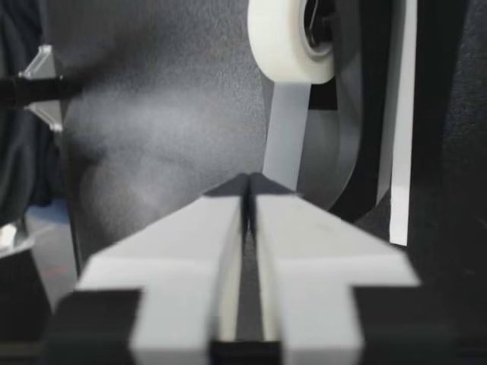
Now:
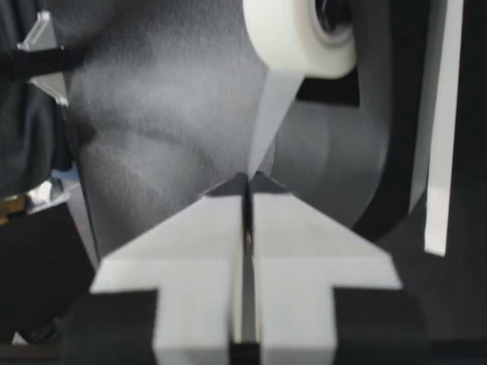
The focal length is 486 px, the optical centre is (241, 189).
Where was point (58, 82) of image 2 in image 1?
[55, 109]
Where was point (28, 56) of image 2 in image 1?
[29, 84]
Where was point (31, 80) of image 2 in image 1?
[29, 107]
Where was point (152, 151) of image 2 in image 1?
[144, 170]
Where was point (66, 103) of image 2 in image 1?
[60, 128]
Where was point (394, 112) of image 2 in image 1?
[365, 113]
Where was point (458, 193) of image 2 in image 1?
[417, 189]
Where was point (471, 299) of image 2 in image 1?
[430, 283]
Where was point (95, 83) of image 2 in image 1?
[91, 109]
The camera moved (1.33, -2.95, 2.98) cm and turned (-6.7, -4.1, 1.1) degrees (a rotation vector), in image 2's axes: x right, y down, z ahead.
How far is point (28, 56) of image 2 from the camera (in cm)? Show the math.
In image 1: (29, 84)
Lens distortion: small
With the camera's turn undone = (29, 84) rotated by (6.7, 4.1, -1.1) degrees = (61, 30)
Disparity in x = 61 - 28 = 33 px
Pixels from centre = 61 - 241 = -180 px
Depth = (focal length * move right - pixels from centre * move ahead) / disparity = (486 * 1.33 - (-180) * 2.98) / 33 = (646.38 - (-536.4)) / 33 = 1182.78 / 33 = 35.8 cm
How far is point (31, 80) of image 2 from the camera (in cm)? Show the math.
In image 1: (29, 107)
Lens distortion: small
With the camera's turn undone = (29, 107) rotated by (6.7, 4.1, -1.1) degrees = (62, 54)
Disparity in x = 62 - 31 = 31 px
Pixels from centre = 62 - 241 = -179 px
Depth = (focal length * move right - pixels from centre * move ahead) / disparity = (486 * 1.33 - (-179) * 2.98) / 31 = (646.38 - (-533.42)) / 31 = 1179.8 / 31 = 38.1 cm
